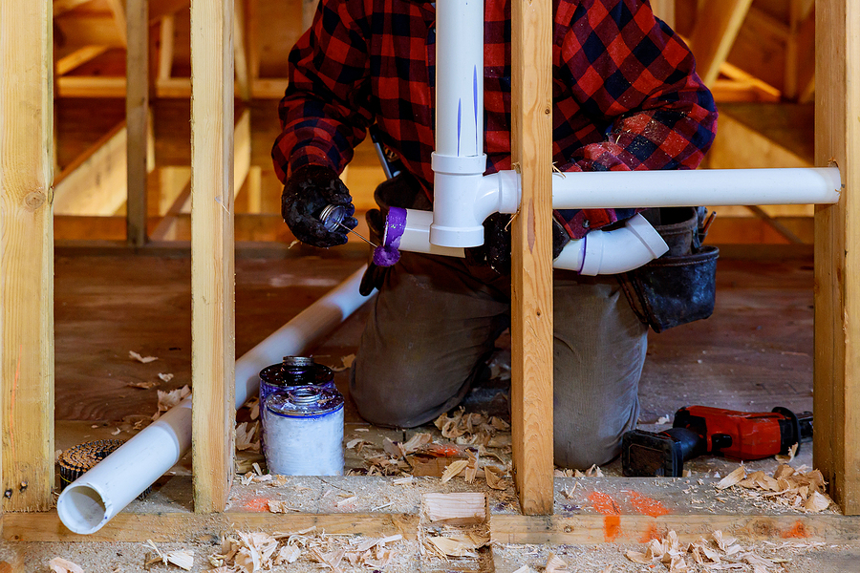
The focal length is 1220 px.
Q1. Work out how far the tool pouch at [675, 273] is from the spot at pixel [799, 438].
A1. 0.28 m

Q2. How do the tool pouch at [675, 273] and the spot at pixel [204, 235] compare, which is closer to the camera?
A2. the spot at pixel [204, 235]

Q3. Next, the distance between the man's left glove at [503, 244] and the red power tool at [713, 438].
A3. 0.42 m

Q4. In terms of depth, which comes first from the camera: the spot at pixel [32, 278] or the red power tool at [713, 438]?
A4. the spot at pixel [32, 278]

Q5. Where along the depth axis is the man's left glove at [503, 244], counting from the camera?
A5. 1.50 m

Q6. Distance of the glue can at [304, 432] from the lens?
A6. 1.48 m

